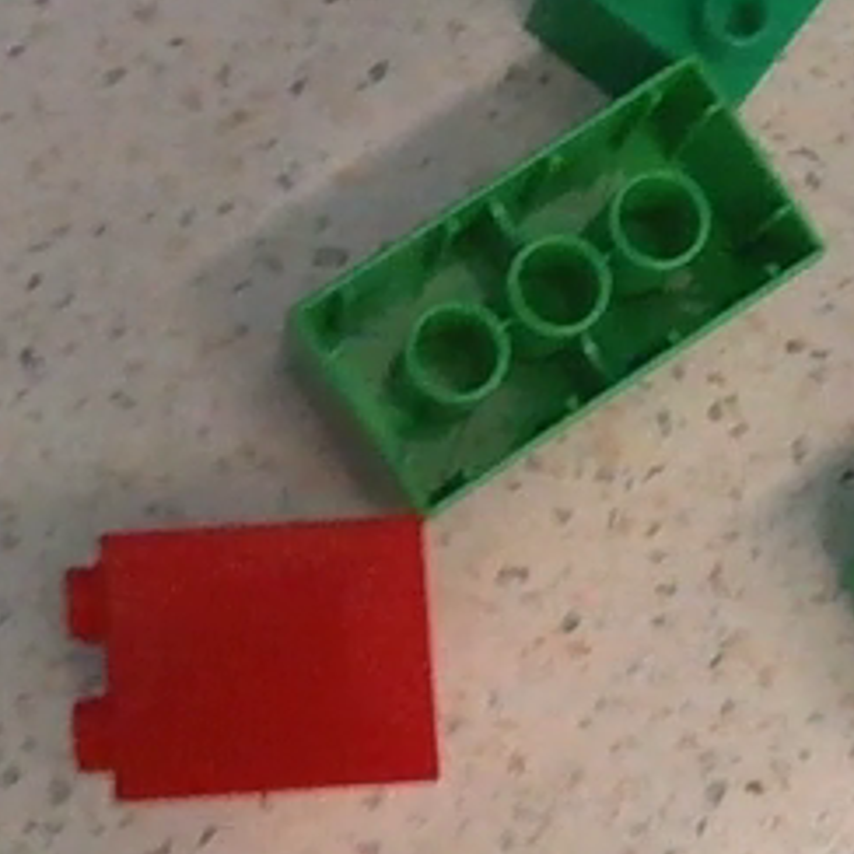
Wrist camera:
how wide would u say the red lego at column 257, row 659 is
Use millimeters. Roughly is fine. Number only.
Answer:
39
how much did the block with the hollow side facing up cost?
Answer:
can't tell from the photo
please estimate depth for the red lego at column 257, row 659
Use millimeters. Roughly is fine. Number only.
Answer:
159
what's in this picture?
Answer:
a red toy block and some green ones, one of them upside down, lying on a pale speckled surface.
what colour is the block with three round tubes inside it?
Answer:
it's green.
